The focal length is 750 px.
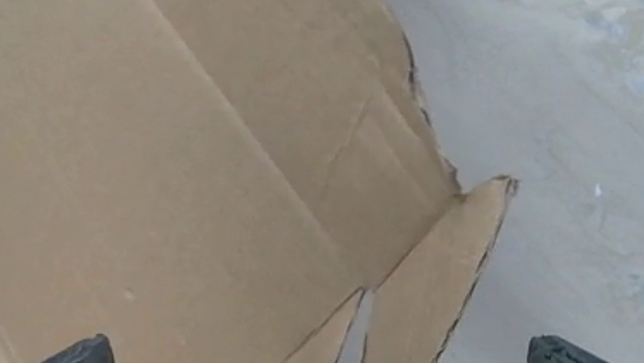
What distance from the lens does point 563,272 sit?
39.8 centimetres

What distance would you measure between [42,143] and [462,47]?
0.256 m

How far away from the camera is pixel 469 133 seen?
0.423 m

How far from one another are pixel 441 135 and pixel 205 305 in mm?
227

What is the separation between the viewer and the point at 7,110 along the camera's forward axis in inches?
11.09

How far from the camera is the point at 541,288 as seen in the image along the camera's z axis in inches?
15.55

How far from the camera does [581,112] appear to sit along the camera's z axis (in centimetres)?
42.6

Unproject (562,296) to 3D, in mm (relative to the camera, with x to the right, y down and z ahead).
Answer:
(127, 61, 394)

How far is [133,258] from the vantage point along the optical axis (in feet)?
0.828

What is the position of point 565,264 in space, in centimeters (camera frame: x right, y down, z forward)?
(13.1, 4.5, 39.9)

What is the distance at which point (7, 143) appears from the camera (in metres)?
0.290

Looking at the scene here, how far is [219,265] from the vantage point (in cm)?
22.1

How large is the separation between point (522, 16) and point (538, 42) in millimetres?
19

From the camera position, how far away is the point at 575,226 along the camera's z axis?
0.406 metres

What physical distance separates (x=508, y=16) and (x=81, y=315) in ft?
0.978

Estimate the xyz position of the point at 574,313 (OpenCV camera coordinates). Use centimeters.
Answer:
(13.3, 7.0, 39.1)
